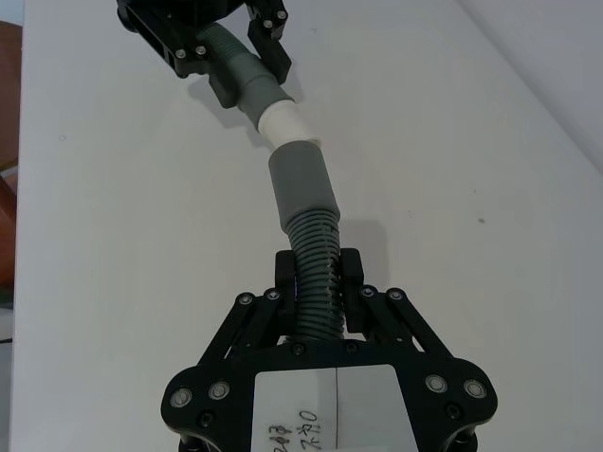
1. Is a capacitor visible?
no
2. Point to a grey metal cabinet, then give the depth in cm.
I can't see the grey metal cabinet here.
